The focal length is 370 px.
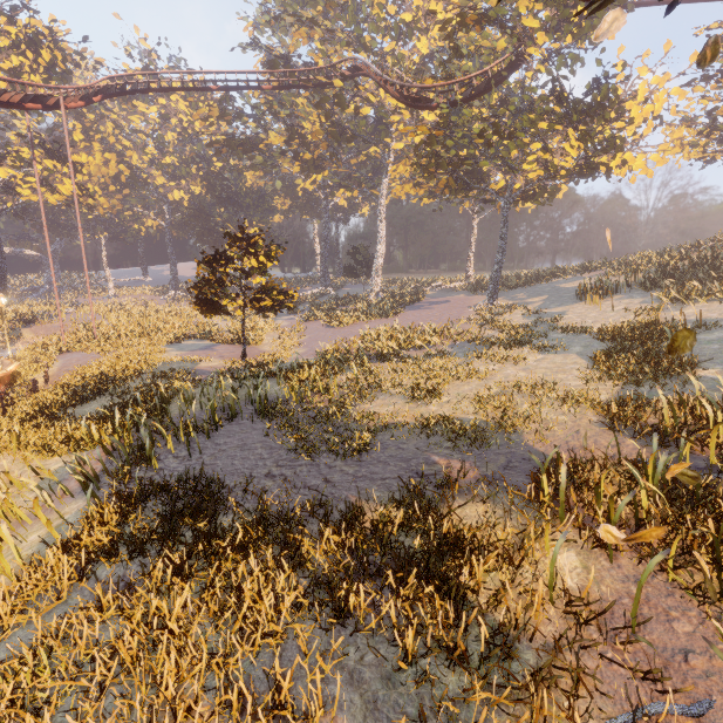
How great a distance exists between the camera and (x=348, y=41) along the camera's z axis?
115 feet

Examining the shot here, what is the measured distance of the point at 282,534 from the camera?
635 cm

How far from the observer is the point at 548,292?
28.5 m

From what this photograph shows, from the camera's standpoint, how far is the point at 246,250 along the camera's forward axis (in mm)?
19326

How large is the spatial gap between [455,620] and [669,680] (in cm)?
197

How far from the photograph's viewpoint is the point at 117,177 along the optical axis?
53910 mm

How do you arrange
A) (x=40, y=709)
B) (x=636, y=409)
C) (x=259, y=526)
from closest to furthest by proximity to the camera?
(x=40, y=709) → (x=259, y=526) → (x=636, y=409)

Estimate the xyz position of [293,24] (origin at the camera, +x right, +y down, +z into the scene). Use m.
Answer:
(-7.11, -35.33, 38.92)

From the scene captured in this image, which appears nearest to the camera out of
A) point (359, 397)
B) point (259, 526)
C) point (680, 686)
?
point (680, 686)

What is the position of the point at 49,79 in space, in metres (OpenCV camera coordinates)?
(-33.43, -30.27, 39.96)

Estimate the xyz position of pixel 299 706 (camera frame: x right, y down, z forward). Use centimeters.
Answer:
(-65, 359, 395)

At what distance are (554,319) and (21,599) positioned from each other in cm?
2148

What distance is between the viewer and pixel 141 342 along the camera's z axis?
25.8m

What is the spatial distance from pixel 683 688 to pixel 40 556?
9271 mm

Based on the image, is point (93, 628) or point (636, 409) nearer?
point (93, 628)

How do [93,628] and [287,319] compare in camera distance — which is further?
[287,319]

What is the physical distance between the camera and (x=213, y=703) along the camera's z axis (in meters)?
4.10

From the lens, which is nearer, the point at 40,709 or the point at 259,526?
the point at 40,709

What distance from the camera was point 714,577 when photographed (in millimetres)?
4524

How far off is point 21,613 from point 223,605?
3.44m

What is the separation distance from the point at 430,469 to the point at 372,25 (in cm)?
4402

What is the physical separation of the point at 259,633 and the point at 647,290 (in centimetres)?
2545

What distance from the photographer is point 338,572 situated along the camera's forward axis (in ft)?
18.4
